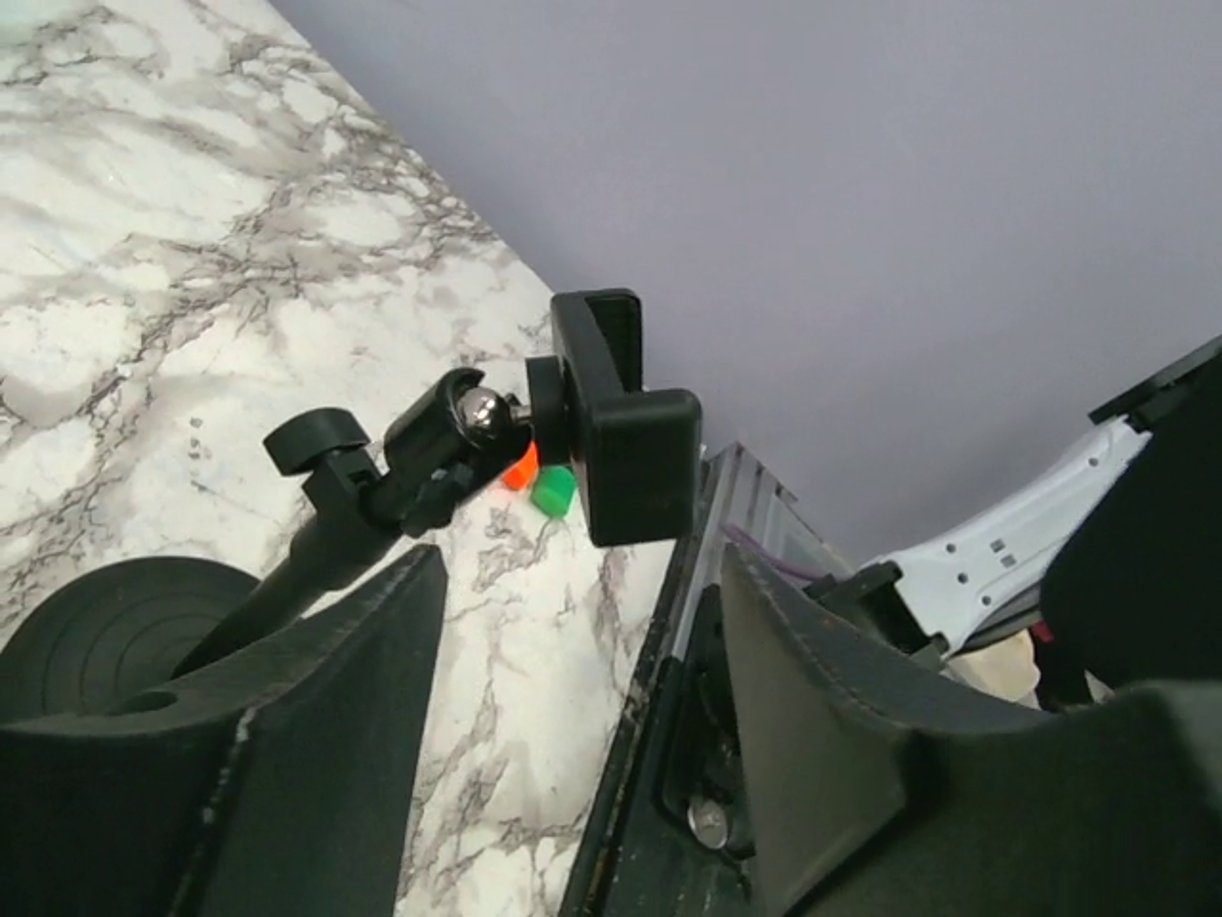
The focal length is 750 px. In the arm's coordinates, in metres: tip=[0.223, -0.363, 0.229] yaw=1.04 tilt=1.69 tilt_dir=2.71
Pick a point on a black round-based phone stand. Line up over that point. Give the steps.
Black round-based phone stand: pixel (107, 639)
Going straight down, the gripper lands at: (192, 872)
Error right in the image ≈ -0.062 m
Error up in the image ≈ 0.058 m
Image right, in the arm's axes = (cos(yaw), sin(yaw)) = (cos(1.04), sin(1.04)) = (0.506, 0.862)
Image up, in the arm's axes = (-sin(yaw), cos(yaw)) = (-0.862, 0.506)
Move = error right · image right + error up · image up = -0.062 · (0.506, 0.862) + 0.058 · (-0.862, 0.506) = (-0.081, -0.024) m
Target = tip + move = (0.223, -0.363) + (-0.081, -0.024) = (0.142, -0.387) m
Length of the move = √((-0.081)² + (-0.024)²) = 0.084 m
Lined up already (within 0.02 m)? 0.084 ≥ 0.02, so no
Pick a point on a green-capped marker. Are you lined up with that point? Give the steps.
Green-capped marker: pixel (554, 488)
Going straight down, the gripper lands at: (192, 872)
Error right in the image ≈ 0.120 m
Error up in the image ≈ 0.263 m
Image right, in the arm's axes = (cos(yaw), sin(yaw)) = (cos(1.04), sin(1.04)) = (0.506, 0.862)
Image up, in the arm's axes = (-sin(yaw), cos(yaw)) = (-0.862, 0.506)
Move = error right · image right + error up · image up = 0.120 · (0.506, 0.862) + 0.263 · (-0.862, 0.506) = (-0.166, 0.237) m
Target = tip + move = (0.223, -0.363) + (-0.166, 0.237) = (0.057, -0.126) m
Length of the move = √((-0.166)² + 0.237²) = 0.289 m
Lined up (within 0.02 m)? 0.289 ≥ 0.02, so no
